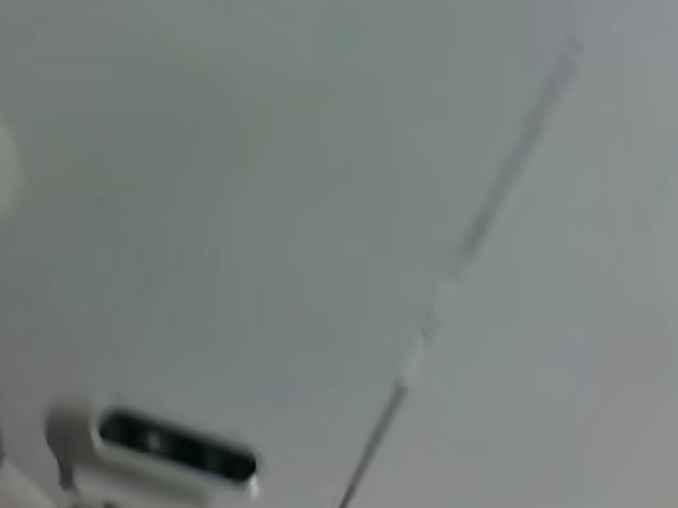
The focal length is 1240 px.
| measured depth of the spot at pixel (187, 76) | 82.1 cm. |
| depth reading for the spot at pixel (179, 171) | 83.7 cm. |
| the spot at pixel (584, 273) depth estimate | 83.2 cm. |
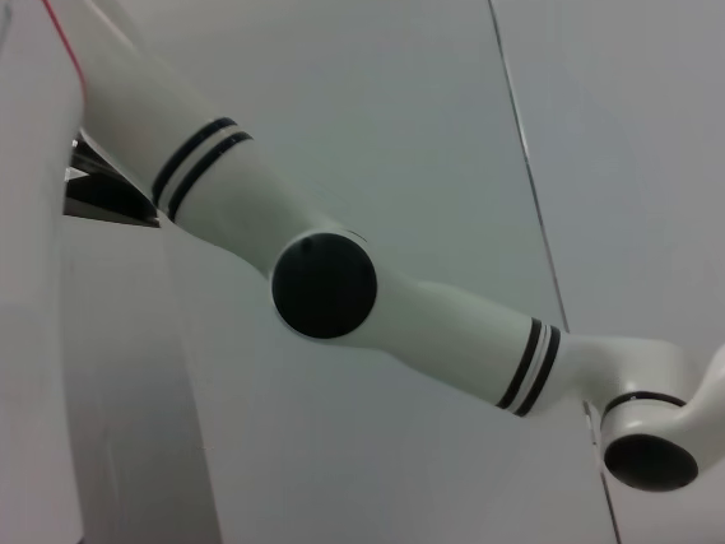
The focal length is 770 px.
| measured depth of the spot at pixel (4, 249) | 29.6 cm. |
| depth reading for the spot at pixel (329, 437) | 80.6 cm. |
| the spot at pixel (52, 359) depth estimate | 31.7 cm. |
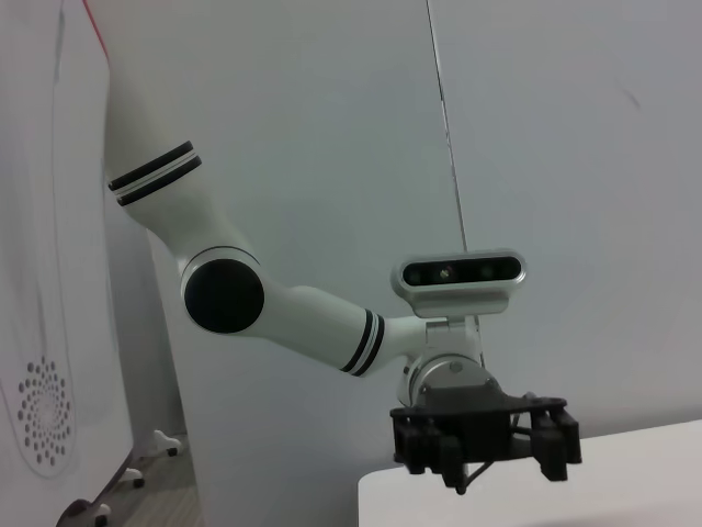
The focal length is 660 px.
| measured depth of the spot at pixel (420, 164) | 84.8 cm. |
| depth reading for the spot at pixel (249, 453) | 87.2 cm. |
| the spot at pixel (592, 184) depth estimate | 85.7 cm. |
